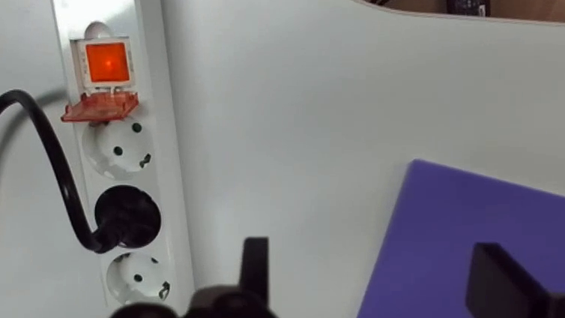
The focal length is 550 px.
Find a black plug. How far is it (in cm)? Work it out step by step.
Location: (124, 211)
Opposite edges: (123, 185), (131, 248)
Span in pixels = sqrt((131 - 123)^2 + (248 - 185)^2) = 64 px
Physical span: about 3.7 cm
Distance = focal length * physical span / span in pixels = 550 * 3.7 / 64 = 31.8 cm
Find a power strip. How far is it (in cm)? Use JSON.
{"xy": [108, 15], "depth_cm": 28.2}
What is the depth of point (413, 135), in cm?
32.9
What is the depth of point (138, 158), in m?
0.322
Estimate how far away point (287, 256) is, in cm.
36.4
